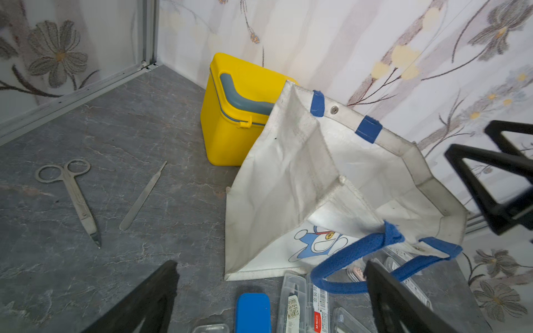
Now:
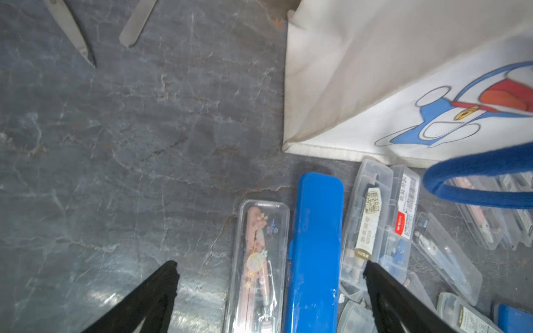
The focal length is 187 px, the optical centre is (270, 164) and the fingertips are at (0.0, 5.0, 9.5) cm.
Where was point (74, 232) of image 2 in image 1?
out of view
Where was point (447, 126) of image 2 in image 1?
[325, 242]
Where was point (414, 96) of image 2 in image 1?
[290, 236]
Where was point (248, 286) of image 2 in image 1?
out of view
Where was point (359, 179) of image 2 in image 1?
[282, 290]
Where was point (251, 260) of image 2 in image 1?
out of view
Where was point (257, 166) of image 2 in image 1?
[206, 296]
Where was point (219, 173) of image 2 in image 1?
[177, 309]
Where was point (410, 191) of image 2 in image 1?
[321, 292]
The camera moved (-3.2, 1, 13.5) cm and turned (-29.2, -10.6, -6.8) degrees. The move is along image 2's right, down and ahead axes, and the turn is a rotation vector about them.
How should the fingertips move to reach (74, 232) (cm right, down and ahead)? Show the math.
Match in image 1: out of view, so can't triangulate
Estimated depth ≈ 12.7 cm
Right of the camera ≈ -13.4 cm
Down from the camera ≈ 4.4 cm
From the fingertips = (right, down, depth) - fingertips = (-13.4, 4.4, 12.7) - (0.0, 5.0, 9.5) = (-13.4, -0.6, 3.2) cm
Between the fingers? no
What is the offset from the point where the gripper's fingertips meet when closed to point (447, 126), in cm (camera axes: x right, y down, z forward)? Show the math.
Match in image 1: (325, 242)
Lens distortion: small
With the camera's turn undone = (325, 242) rotated by (29.2, 10.6, 6.8) degrees = (355, 152)
Shift in x = 355 - 447 = -92 px
Pixels from centre = 355 - 270 = 85 px
Depth = (focal length * move right - pixels from centre * move ahead) / shift = (187 * (-3.2) - 85 * 13.5) / (-92) = (-598.4 - 1147.5) / (-92) = -1745.9 / (-92) = 19.0 cm
Right of the camera ≈ 18.0 cm
Down from the camera ≈ -3.7 cm
From the fingertips = (right, down, depth) - fingertips = (18.0, -3.7, 19.0) - (0.0, 5.0, 9.5) = (18.0, -8.7, 9.5) cm
Between the fingers? no
